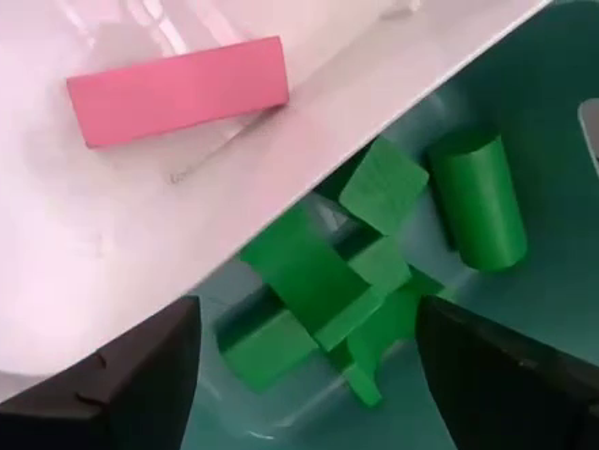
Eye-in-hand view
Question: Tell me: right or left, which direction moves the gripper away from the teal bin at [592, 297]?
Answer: left

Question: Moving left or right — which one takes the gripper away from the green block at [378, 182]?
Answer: left

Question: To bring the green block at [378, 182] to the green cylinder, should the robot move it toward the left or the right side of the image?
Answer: right

